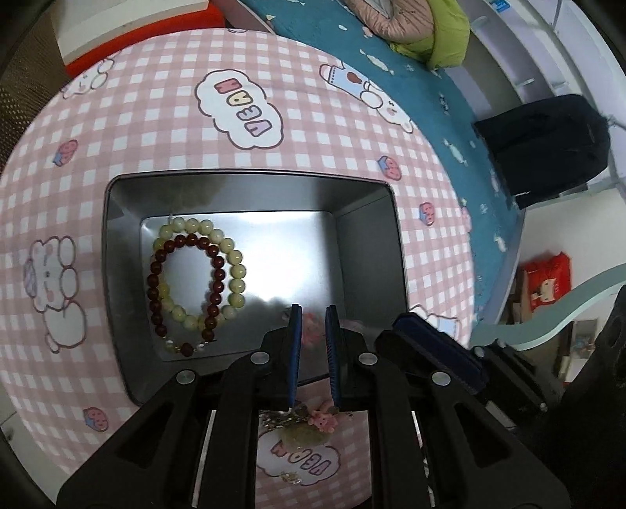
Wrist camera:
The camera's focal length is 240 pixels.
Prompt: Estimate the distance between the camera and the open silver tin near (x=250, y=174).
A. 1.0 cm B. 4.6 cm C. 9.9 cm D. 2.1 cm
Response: C. 9.9 cm

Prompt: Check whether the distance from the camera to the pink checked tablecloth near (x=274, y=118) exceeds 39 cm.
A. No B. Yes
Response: A. No

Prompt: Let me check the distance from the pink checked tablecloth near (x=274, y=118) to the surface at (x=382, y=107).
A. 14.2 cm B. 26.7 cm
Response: A. 14.2 cm

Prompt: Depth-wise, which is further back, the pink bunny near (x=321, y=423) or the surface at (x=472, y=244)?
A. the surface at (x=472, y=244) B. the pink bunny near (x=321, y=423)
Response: A. the surface at (x=472, y=244)

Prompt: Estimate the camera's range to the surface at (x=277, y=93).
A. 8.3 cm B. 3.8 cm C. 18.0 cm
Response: C. 18.0 cm

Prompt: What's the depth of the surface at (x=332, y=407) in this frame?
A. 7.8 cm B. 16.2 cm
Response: B. 16.2 cm

